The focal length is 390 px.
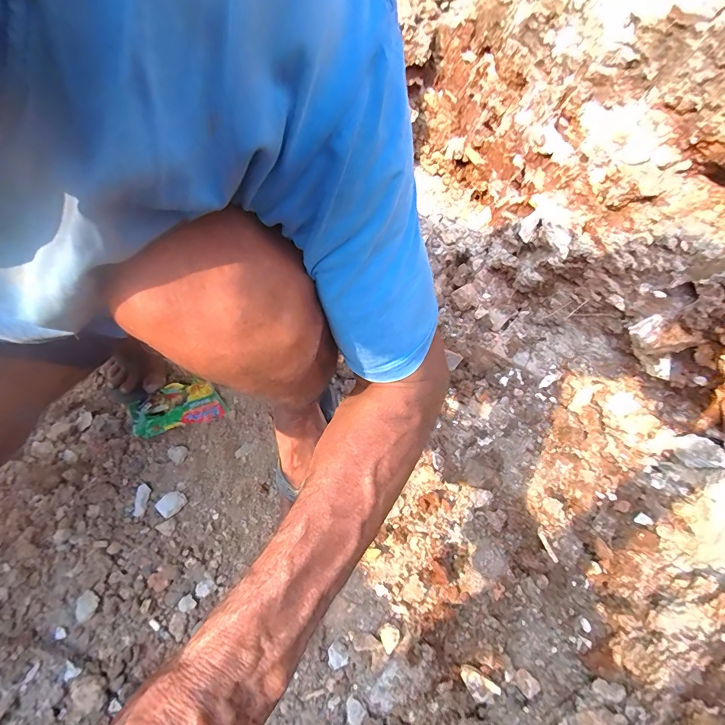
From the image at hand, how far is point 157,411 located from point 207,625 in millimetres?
524

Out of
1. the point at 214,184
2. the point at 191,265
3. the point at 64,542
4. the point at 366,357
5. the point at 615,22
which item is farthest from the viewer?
the point at 64,542

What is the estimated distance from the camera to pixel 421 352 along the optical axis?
0.280 m

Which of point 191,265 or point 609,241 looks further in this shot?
point 609,241

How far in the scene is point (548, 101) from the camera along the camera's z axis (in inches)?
21.78

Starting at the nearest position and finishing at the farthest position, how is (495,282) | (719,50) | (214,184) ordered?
1. (214,184)
2. (719,50)
3. (495,282)

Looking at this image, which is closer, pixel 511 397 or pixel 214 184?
pixel 214 184

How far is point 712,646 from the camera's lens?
14.81 inches

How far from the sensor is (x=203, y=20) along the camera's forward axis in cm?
12.4

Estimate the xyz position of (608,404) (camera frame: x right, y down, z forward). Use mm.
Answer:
(389, 66, 614)

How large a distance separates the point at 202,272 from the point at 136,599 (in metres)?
0.549

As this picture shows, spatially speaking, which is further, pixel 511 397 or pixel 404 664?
pixel 511 397

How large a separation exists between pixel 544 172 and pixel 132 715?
2.429 feet

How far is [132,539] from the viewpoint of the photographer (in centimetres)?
56.4

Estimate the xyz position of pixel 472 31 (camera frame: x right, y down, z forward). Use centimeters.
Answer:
(18.7, -56.0, 65.7)

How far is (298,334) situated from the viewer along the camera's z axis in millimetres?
219

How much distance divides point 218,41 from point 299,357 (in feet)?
0.470

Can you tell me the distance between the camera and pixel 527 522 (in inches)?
21.32

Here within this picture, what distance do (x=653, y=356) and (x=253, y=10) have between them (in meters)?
0.623

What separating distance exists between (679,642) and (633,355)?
0.361 metres

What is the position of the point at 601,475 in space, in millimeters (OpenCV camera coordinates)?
(344, 162, 559)

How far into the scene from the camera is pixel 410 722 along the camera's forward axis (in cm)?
41.7

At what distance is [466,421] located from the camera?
0.618 m
